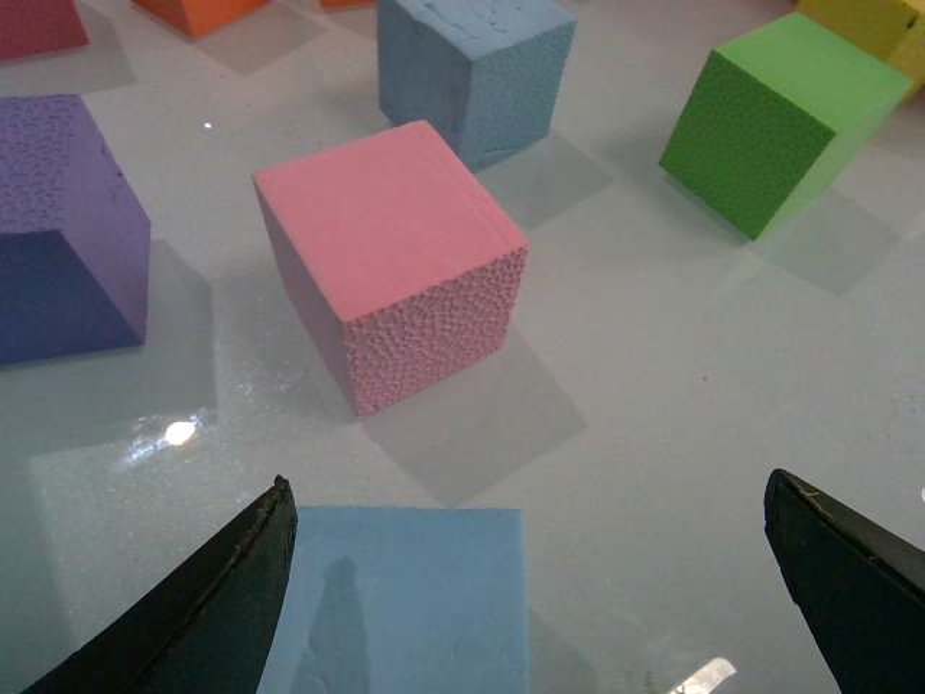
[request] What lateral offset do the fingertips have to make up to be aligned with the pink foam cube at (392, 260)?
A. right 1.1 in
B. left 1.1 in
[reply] B
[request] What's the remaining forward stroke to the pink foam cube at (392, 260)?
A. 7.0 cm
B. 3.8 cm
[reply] A
